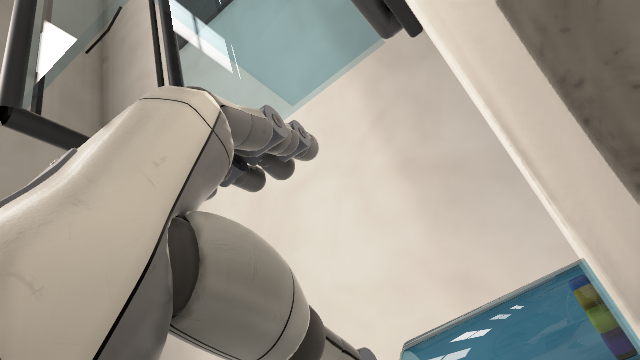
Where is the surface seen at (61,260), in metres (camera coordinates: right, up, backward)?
(-0.041, -0.013, -0.072)

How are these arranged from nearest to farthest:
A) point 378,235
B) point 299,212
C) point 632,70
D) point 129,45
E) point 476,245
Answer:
point 632,70
point 476,245
point 378,235
point 299,212
point 129,45

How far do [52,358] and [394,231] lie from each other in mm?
1726

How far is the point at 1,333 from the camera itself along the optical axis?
0.063m

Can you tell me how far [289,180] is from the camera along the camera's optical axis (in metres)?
2.171

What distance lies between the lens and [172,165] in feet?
0.341

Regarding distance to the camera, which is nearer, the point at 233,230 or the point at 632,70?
the point at 233,230

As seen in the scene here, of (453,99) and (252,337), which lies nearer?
(252,337)

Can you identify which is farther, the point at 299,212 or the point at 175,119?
the point at 299,212

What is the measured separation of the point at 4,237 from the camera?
0.073m

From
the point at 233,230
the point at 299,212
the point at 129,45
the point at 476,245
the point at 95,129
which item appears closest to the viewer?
the point at 233,230

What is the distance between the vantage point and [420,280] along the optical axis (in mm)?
1623

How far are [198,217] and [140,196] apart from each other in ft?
0.048

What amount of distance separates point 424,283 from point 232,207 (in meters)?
1.125

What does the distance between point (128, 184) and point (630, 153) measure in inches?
10.32

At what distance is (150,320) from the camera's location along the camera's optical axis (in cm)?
8.0

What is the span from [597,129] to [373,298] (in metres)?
1.496

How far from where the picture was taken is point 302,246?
1.986 metres

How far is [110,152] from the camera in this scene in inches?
3.92

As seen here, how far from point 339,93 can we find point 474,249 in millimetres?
1007

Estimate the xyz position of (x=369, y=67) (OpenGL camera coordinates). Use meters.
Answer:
(0.233, 0.529, -2.124)

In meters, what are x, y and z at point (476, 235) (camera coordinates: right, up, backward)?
(0.541, -0.192, -1.563)

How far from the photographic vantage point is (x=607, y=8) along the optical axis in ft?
0.507
